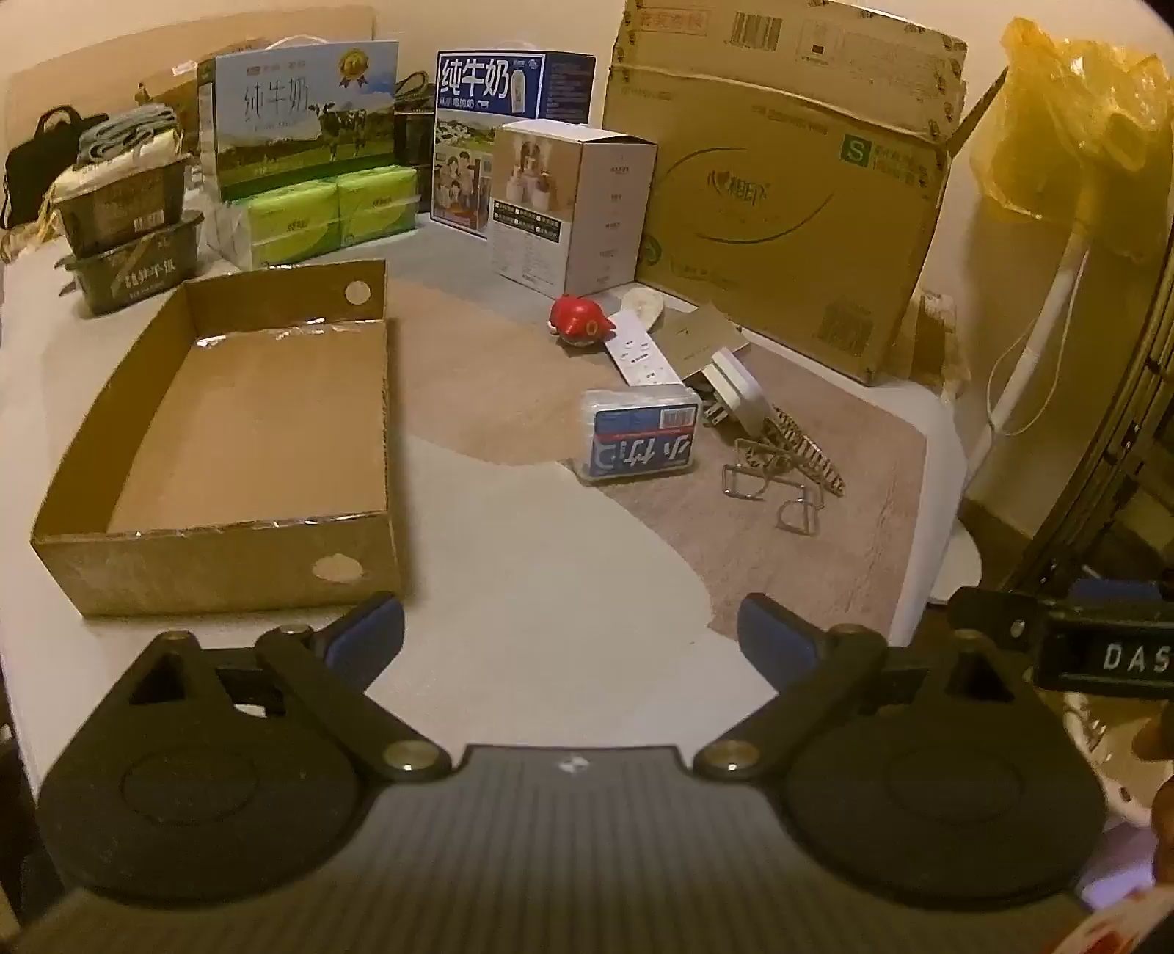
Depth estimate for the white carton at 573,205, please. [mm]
around 508 millimetres
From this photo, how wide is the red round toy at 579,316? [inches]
around 2.3 inches
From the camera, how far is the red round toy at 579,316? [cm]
around 48.0 centimetres
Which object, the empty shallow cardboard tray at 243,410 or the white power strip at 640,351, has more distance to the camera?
the white power strip
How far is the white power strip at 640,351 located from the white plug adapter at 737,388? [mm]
around 111 millimetres
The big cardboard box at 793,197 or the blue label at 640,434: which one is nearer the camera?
the blue label
